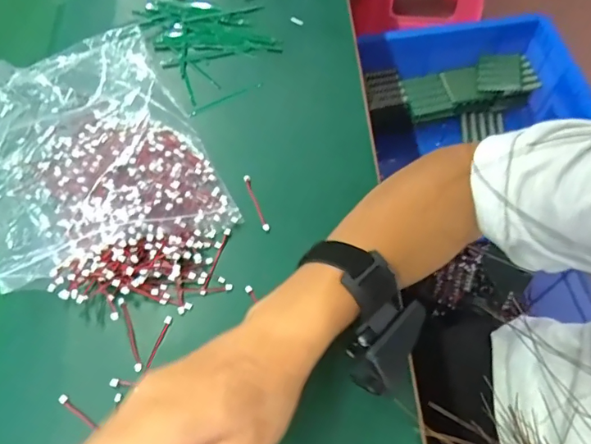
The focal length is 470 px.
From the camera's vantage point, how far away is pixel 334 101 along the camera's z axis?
0.479 meters

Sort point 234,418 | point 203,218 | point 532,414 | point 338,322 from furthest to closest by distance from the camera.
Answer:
point 532,414
point 203,218
point 338,322
point 234,418

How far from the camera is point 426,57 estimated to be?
0.916m

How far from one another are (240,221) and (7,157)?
0.205 metres

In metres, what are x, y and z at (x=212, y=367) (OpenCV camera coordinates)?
(-0.042, 0.074, 0.240)

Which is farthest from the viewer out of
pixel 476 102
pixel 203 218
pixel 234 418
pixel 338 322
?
pixel 476 102

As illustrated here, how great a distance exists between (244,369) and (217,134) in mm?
267

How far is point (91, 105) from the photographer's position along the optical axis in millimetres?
447

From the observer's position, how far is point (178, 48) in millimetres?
497

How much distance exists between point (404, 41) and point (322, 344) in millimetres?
759

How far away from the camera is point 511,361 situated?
473 millimetres

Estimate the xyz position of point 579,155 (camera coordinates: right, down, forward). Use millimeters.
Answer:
(186, -44, 292)

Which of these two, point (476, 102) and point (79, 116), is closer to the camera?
point (79, 116)

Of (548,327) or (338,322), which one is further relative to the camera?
(548,327)

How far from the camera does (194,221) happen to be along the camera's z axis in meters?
0.385

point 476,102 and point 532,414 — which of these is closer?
point 532,414

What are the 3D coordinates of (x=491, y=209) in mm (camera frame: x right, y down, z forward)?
(146, -9, 337)

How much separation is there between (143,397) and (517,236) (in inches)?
10.43

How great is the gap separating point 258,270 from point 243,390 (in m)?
0.160

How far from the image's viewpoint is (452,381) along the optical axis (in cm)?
48.4

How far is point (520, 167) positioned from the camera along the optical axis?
1.052ft

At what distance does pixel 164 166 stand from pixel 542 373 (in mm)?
412

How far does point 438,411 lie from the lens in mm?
460
